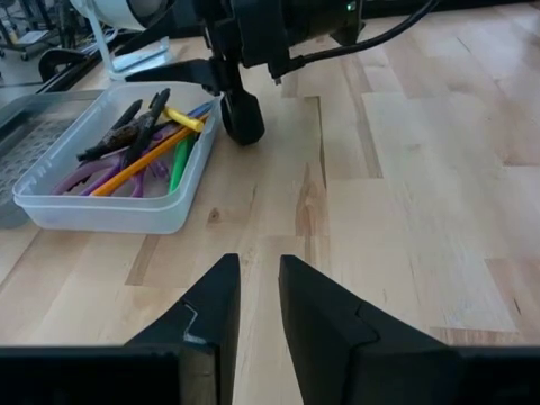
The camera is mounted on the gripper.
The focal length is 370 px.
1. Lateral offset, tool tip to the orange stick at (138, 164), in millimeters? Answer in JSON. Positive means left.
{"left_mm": 83}
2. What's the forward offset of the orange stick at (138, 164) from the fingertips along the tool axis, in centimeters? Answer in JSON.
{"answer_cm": 19.8}
